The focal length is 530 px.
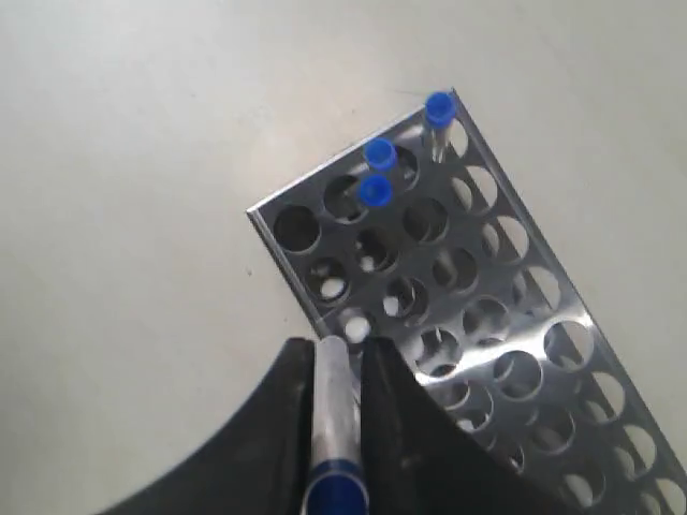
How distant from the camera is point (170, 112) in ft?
1.047

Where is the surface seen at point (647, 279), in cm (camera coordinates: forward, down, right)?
(33.0, 2.7, 18.9)

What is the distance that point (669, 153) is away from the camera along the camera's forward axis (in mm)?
334

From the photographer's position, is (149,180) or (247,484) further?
(149,180)

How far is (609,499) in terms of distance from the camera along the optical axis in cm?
23.4

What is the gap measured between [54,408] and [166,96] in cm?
19.3

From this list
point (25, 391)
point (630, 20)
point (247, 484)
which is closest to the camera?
point (247, 484)

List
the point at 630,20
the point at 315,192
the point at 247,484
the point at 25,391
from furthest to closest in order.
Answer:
the point at 630,20 → the point at 25,391 → the point at 315,192 → the point at 247,484

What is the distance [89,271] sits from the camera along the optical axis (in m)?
0.311

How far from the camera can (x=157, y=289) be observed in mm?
312

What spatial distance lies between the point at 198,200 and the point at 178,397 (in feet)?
0.381

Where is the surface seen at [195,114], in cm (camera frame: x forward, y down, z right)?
(32.0, -7.3, -8.8)

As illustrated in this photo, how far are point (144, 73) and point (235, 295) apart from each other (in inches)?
5.67

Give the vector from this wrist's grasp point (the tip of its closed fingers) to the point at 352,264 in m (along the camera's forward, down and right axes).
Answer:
(0.113, -0.019, 0.005)

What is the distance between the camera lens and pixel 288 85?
1.064 ft

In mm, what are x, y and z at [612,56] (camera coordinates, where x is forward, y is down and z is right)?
(336, -113, 170)

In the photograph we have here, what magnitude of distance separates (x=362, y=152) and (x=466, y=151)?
0.154 ft

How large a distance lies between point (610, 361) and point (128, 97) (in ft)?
0.966

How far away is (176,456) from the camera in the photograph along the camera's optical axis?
309 millimetres

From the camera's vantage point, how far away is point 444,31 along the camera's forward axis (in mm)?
332

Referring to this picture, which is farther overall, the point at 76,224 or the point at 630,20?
the point at 630,20

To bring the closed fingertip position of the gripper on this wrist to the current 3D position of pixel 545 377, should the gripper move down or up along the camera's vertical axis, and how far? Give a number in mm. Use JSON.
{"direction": "down", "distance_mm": 31}

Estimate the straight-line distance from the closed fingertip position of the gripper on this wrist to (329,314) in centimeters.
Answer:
11.1

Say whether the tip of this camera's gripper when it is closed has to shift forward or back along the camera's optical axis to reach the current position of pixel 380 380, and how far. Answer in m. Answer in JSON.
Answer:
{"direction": "back", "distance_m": 0.024}

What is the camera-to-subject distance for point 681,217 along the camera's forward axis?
1.091 ft

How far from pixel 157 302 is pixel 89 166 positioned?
3.52 inches

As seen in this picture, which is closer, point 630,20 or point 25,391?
point 25,391
